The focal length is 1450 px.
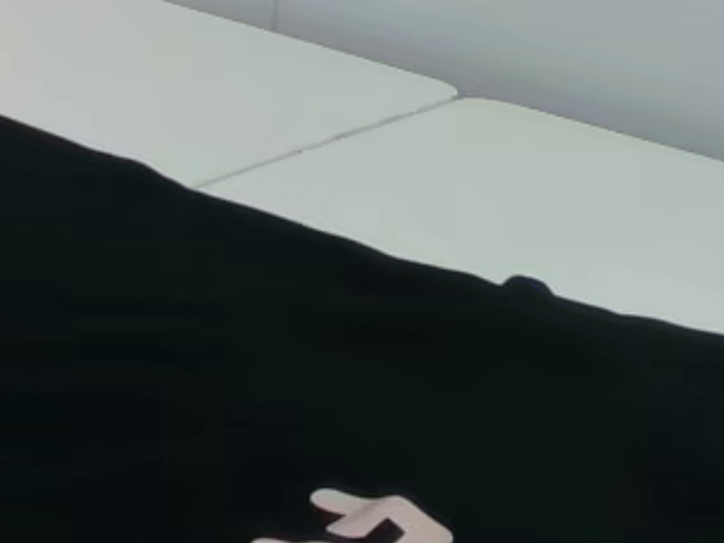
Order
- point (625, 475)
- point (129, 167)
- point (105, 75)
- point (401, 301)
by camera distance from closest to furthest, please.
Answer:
point (625, 475)
point (401, 301)
point (129, 167)
point (105, 75)

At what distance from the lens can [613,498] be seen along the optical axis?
0.44 metres

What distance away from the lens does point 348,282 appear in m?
0.56

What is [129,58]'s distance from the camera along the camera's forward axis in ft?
2.77

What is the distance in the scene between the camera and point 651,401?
0.49 m

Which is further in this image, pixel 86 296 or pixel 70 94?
pixel 70 94

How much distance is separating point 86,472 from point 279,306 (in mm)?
139

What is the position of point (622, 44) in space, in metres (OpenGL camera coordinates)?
(0.157, 0.137, -0.869)

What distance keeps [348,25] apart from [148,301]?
45.7cm

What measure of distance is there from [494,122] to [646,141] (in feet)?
0.31

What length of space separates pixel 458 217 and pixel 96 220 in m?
0.18

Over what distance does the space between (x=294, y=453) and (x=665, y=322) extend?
20.3 cm

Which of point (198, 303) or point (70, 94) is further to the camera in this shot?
point (70, 94)

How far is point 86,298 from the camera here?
0.52 meters

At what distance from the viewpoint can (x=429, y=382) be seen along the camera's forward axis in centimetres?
49.3

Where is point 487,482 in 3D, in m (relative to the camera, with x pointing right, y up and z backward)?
(0.038, -0.063, -0.440)

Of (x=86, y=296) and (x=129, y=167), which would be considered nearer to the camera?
(x=86, y=296)

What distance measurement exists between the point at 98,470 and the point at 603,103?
21.34 inches

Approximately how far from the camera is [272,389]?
47.6 centimetres

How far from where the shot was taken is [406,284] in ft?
1.84

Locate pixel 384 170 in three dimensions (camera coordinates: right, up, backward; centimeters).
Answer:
(1.1, 5.1, -73.0)

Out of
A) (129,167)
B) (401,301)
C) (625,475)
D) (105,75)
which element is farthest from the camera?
(105,75)

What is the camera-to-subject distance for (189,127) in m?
0.74
